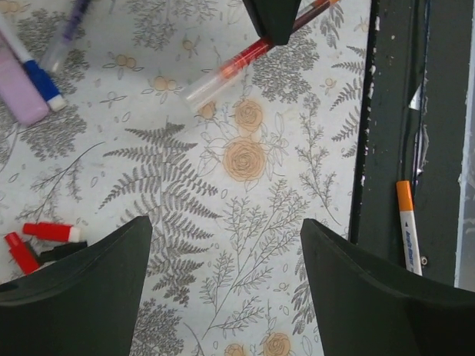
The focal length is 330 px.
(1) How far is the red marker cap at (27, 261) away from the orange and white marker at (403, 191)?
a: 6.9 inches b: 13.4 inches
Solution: b
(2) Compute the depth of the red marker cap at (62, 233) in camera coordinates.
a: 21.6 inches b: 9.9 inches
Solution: b
